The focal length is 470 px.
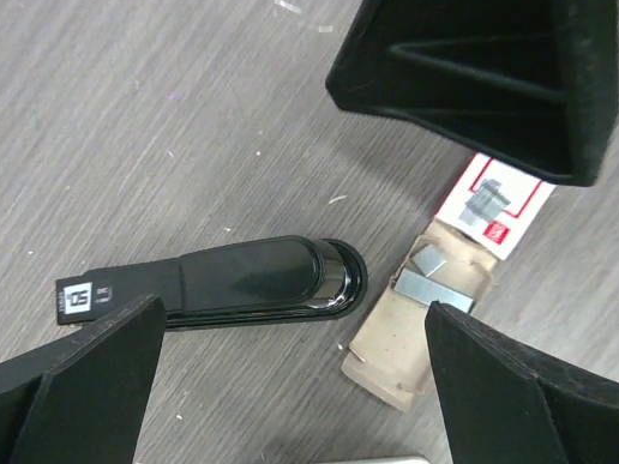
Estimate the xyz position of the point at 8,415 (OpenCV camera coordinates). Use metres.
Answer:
(-0.045, 0.028, 0.068)

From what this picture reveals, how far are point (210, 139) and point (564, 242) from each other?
0.191 meters

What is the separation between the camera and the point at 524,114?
0.368ft

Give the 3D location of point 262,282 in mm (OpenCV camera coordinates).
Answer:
(-18, 20, 182)

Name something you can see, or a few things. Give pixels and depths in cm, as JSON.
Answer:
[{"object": "long black plastic stapler", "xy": [240, 283], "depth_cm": 18.6}, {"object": "open brown cardboard tray", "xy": [396, 349], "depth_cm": 23.3}]

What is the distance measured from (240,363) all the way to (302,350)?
3.4 cm

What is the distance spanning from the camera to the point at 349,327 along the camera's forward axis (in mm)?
240

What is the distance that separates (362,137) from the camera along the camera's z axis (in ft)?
0.827

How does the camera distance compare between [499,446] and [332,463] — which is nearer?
[499,446]

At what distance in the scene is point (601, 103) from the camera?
9.0 centimetres

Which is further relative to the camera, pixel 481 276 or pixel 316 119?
pixel 316 119

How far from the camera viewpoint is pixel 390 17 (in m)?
0.111

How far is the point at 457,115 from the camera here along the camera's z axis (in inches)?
4.95

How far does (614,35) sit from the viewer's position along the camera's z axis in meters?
0.087

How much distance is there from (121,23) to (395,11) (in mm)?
231

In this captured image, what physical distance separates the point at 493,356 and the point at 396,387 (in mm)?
139

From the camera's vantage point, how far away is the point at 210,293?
19.1 cm

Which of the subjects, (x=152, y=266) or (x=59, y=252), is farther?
(x=59, y=252)
